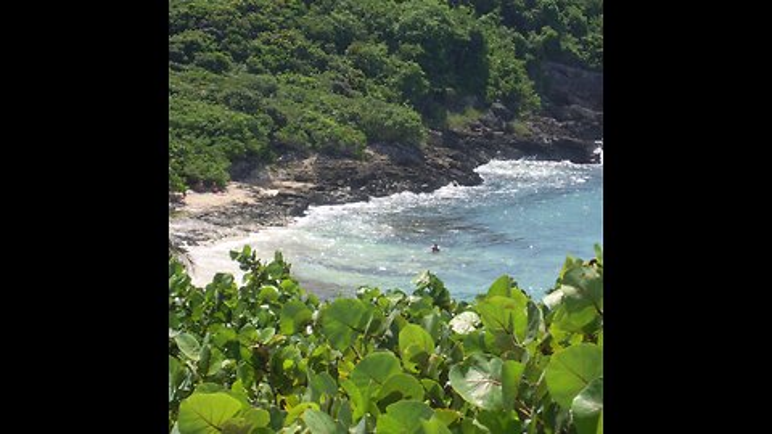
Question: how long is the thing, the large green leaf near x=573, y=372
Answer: 0.17m

